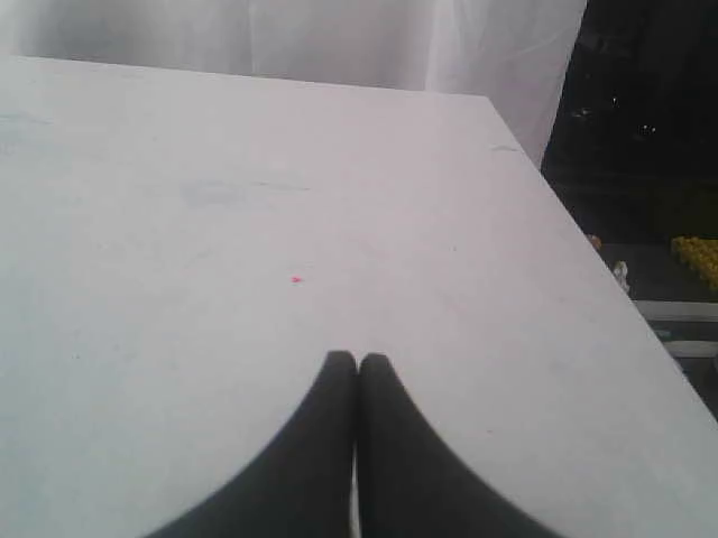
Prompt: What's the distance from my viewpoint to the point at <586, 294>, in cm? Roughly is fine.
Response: I'd estimate 42 cm.

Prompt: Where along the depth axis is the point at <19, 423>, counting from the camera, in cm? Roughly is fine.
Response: Approximately 30 cm.

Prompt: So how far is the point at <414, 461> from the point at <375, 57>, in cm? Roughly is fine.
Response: approx 73 cm

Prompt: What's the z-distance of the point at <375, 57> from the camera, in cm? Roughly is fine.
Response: 75 cm or so.

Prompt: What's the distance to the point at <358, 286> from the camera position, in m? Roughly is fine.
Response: Close to 0.41 m.

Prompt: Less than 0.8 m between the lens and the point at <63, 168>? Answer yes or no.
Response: yes

